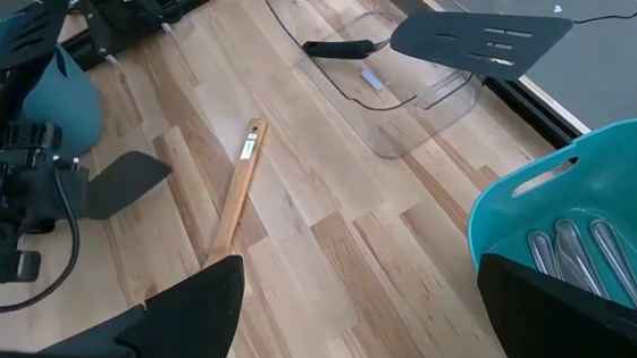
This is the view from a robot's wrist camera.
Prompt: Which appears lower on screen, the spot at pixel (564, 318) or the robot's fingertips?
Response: the spot at pixel (564, 318)

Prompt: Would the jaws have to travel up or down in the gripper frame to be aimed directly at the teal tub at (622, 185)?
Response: down

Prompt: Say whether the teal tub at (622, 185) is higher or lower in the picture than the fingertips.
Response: higher

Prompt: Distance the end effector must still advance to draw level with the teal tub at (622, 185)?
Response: 8.4 in

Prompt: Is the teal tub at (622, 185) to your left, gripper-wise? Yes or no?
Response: no

